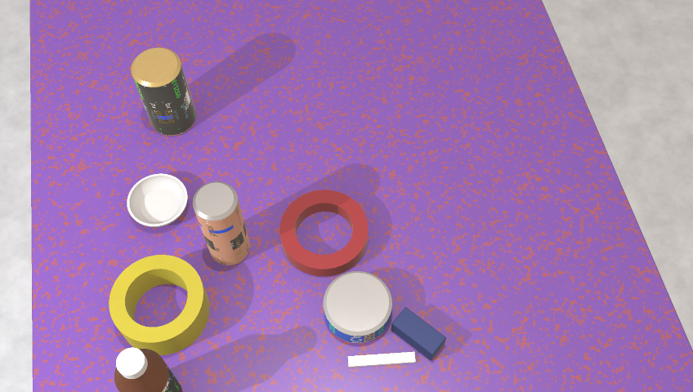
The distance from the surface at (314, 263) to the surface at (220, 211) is 15.3 centimeters.
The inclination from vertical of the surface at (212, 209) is 90 deg.
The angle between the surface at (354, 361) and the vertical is 89 deg.
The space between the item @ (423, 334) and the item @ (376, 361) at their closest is 0.4 centimeters.
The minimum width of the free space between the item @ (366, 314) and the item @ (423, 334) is 0.6 centimeters.
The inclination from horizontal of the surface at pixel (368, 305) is 0 deg.
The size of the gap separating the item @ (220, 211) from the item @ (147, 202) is 5.1 centimeters.
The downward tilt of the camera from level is 61 deg.
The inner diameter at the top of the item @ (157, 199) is 7.4 centimeters.
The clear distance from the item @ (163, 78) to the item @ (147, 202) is 7.3 centimeters.
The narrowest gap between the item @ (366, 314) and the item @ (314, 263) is 1.4 centimeters.
